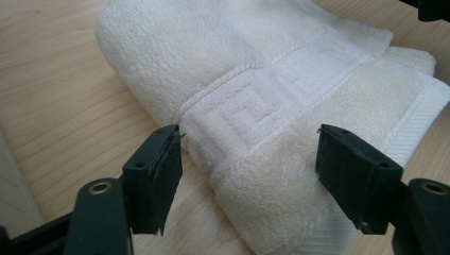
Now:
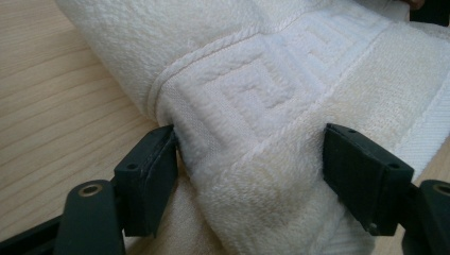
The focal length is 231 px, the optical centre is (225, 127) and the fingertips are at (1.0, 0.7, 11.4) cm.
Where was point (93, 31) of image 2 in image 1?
[135, 82]
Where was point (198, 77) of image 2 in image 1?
[204, 108]
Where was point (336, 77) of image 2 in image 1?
[317, 98]
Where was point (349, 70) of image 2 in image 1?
[327, 95]
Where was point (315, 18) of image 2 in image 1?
[302, 55]
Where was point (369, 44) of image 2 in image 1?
[345, 76]
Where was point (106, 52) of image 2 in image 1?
[143, 95]
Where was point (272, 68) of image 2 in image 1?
[260, 91]
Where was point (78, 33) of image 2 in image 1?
[121, 80]
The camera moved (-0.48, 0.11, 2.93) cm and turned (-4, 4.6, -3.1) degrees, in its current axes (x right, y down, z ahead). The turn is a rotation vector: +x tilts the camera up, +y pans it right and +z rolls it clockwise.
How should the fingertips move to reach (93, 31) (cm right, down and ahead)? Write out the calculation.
Match in image 1: (135, 82)
Lens distortion: small
Corrected for the turn = (135, 82) rotated by (4, -4.6, 3.1) degrees = (114, 57)
Disparity in y = 57 − 31 = 26 px
Pixels from centre = 57 − 127 = -70 px
Depth = (focal length × move down − pixels from centre × move ahead) ÷ disparity = (231 × 0.11 − (-70) × 2.93) ÷ 26 = (25.41 − (-205.1)) ÷ 26 = 230.51 ÷ 26 = 8.9 cm
Right of the camera = (x − centre x) × depth ÷ focal length = (93 − 225) × 8.9 ÷ 231 = -5.1 cm
Down from the camera = (y − centre y) × depth ÷ focal length = (31 − 127) × 8.9 ÷ 231 = -3.7 cm
Offset = (right, down, depth) − fingertips = (-5.1, -3.7, 8.9) − (1.0, 0.7, 11.4) = (-6.1, -4.4, -2.5) cm
Would closing now pinch that exact spot? no
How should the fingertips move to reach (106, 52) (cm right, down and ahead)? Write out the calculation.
Match in image 1: (143, 95)
Lens distortion: small
Corrected for the turn = (143, 95) rotated by (4, -4.6, 3.1) degrees = (123, 72)
Disparity in y = 72 − 52 = 20 px
Pixels from centre = 72 − 127 = -55 px
Depth = (focal length × move down − pixels from centre × move ahead) ÷ disparity = (231 × 0.11 − (-55) × 2.93) ÷ 20 = (25.41 − (-161.15)) ÷ 20 = 186.56 ÷ 20 = 9.3 cm
Right of the camera = (x − centre x) × depth ÷ focal length = (106 − 225) × 9.3 ÷ 231 = -4.8 cm
Down from the camera = (y − centre y) × depth ÷ focal length = (52 − 127) × 9.3 ÷ 231 = -3.0 cm
Offset = (right, down, depth) − fingertips = (-4.8, -3.0, 9.3) − (1.0, 0.7, 11.4) = (-5.8, -3.7, -2.1) cm
Would closing now pinch that exact spot? no
